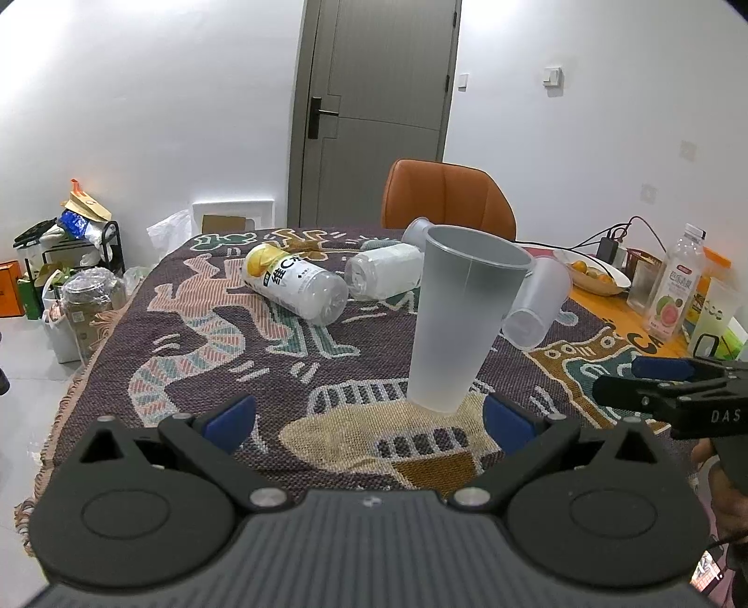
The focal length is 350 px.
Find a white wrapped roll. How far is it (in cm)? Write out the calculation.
Position in the image: (385, 276)
Edges: (379, 248), (391, 297)
Size in pixels = sqrt((391 - 379)**2 + (297 - 248)**2) = 50 px
Real size ~ 6.5 cm
Depth = focal length * real size / size in pixels = 350 * 6.5 / 50 = 45.5 cm
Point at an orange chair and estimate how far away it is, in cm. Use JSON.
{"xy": [449, 197], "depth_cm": 103.6}
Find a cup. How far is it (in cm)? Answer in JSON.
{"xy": [459, 317], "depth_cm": 23.7}
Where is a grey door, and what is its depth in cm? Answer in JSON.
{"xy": [374, 107], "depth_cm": 164.2}
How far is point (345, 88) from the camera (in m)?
1.546
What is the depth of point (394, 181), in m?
0.928
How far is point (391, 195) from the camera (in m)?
0.919
